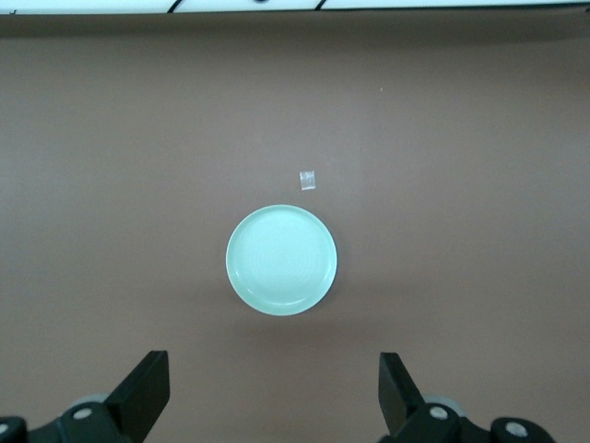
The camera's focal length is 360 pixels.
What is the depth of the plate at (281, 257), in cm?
60.2
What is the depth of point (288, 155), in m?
0.60
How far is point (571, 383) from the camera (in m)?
0.60
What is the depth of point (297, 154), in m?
0.60
